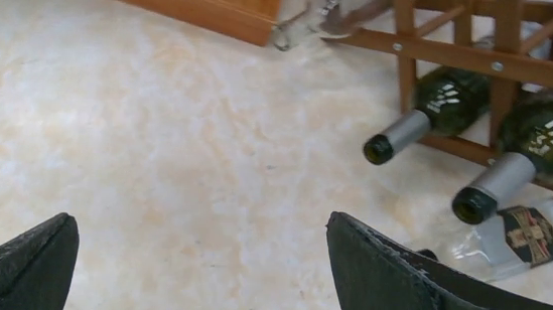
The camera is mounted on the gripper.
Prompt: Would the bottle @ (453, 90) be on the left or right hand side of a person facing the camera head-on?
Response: left

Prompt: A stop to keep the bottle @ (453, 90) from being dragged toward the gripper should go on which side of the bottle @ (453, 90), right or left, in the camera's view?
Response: left

